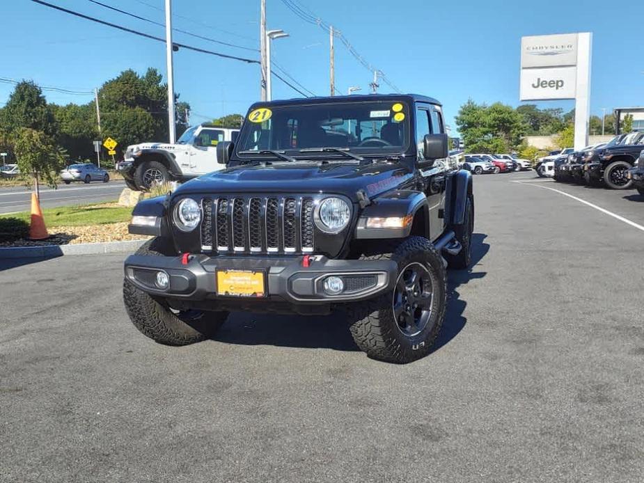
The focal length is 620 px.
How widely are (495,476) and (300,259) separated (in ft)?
5.47

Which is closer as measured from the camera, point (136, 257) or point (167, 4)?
point (136, 257)

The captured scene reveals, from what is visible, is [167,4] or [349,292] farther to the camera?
[167,4]

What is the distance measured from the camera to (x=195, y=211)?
4164 mm

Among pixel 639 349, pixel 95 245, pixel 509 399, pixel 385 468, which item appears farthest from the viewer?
pixel 95 245

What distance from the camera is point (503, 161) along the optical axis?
4975cm

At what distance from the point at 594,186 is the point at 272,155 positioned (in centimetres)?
1969

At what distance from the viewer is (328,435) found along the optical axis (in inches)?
128

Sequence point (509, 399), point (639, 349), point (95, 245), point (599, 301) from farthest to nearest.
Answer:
point (95, 245), point (599, 301), point (639, 349), point (509, 399)

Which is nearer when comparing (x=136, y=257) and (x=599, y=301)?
(x=136, y=257)

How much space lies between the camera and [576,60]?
48.6 metres

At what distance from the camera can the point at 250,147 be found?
5.60 metres

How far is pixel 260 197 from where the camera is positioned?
13.2 feet

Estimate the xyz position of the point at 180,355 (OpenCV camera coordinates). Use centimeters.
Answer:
(-104, 84, 459)

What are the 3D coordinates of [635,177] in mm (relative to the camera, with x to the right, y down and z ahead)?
(7638, -1566, 15133)

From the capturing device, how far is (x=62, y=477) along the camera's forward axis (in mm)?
2871

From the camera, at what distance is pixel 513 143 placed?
78062mm

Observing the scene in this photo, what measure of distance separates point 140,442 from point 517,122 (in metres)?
78.4

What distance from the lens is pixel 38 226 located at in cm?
1050

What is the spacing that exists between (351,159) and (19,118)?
68645 millimetres

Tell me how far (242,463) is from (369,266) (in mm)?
1343

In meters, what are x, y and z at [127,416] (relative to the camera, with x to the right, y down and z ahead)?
(-1.10, 0.99, 3.53)

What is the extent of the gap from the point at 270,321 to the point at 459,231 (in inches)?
101
